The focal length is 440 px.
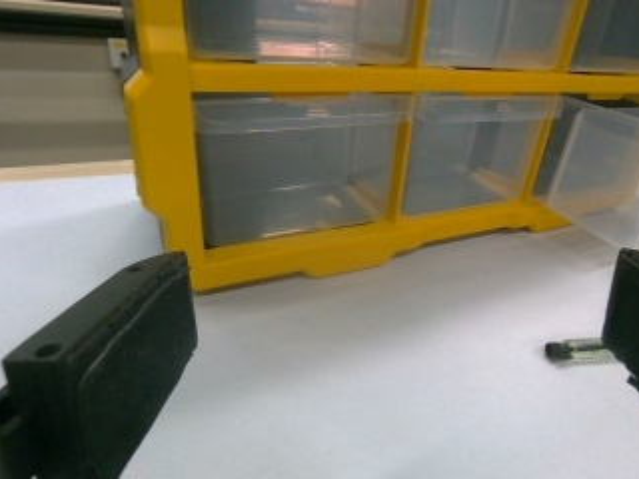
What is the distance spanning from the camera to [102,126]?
108.5 centimetres

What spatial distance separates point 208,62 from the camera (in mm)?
196

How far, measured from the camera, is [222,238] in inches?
9.51

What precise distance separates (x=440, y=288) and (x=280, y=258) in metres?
0.098

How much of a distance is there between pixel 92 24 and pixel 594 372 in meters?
1.129

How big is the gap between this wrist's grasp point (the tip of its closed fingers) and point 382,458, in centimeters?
8.9

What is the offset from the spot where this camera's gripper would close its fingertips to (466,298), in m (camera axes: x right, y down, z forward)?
(0.069, 0.028, 0.140)

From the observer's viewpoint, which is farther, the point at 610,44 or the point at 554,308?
the point at 610,44

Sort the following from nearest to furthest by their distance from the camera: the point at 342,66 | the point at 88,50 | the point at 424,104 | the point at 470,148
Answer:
the point at 342,66, the point at 424,104, the point at 470,148, the point at 88,50

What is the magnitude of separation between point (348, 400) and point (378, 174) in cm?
13.8

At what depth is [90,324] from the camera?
6.6 centimetres

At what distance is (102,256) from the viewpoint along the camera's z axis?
0.268m

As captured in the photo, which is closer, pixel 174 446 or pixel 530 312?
pixel 174 446

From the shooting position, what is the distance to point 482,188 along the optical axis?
0.304m

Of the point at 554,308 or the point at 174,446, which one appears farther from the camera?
the point at 554,308

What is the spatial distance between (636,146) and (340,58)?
0.187 meters

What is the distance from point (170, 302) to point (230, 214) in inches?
6.27

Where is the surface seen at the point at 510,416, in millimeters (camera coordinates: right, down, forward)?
(82, 76, 180)

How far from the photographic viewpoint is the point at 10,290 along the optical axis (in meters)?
0.237

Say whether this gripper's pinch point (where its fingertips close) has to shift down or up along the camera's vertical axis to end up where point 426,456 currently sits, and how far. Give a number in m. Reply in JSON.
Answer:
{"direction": "down", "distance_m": 0.075}

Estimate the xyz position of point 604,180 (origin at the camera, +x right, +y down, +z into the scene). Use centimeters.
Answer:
(18.7, -3.9, 26.9)

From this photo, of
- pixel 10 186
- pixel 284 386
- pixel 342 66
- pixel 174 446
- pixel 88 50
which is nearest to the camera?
pixel 174 446

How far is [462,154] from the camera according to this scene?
0.281 metres

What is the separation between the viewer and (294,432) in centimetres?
16.9

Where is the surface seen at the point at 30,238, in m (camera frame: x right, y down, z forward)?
(-0.176, -0.001, 0.281)

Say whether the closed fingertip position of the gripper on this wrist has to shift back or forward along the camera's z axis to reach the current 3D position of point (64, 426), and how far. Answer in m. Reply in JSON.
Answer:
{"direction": "back", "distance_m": 0.053}

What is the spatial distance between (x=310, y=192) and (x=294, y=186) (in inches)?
0.44
